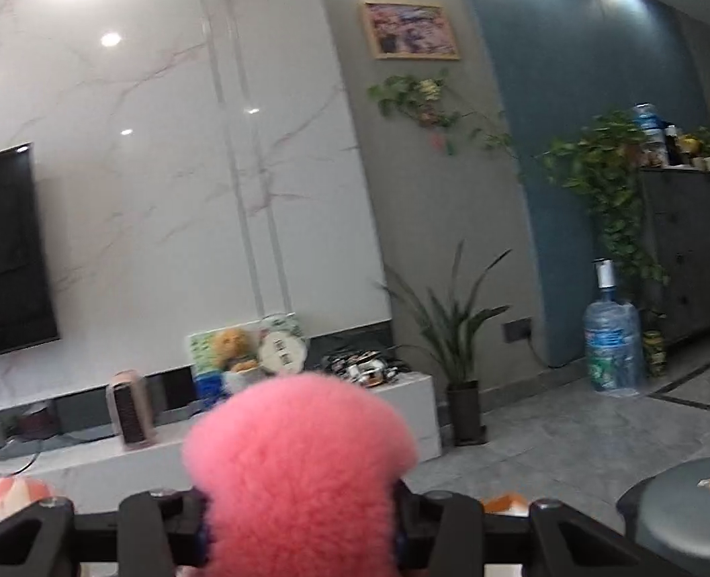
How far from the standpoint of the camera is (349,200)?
1.942 meters

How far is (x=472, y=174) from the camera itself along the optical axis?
2158 millimetres

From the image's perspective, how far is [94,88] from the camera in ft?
5.277

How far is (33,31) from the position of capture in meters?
1.514

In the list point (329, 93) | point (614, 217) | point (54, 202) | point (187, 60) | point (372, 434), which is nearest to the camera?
point (372, 434)

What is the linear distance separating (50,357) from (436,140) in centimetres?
176.3

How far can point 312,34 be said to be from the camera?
190.4 cm

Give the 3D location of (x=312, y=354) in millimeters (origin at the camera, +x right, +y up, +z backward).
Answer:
(-159, -249, -1880)

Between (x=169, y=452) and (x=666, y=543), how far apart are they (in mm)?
1378

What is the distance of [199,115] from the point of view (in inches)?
68.83

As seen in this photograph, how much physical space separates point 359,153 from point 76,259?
1139 mm

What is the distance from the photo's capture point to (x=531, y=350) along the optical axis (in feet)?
7.416

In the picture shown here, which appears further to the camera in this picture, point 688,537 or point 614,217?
point 614,217

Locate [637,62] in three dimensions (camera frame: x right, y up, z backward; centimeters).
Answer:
(185.0, 150.8, -266.1)

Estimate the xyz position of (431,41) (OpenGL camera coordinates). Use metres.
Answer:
(0.372, 1.148, -2.119)

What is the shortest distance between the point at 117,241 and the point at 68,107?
571 mm

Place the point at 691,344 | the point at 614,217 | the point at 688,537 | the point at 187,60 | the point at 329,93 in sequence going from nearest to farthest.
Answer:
the point at 688,537 → the point at 187,60 → the point at 329,93 → the point at 614,217 → the point at 691,344

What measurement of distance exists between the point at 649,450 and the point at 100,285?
6.515 ft

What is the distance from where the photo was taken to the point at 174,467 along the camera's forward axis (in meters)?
1.425

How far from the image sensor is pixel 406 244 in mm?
2047

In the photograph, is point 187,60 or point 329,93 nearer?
point 187,60

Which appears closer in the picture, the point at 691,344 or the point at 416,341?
the point at 416,341

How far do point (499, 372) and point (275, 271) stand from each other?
110.2 centimetres
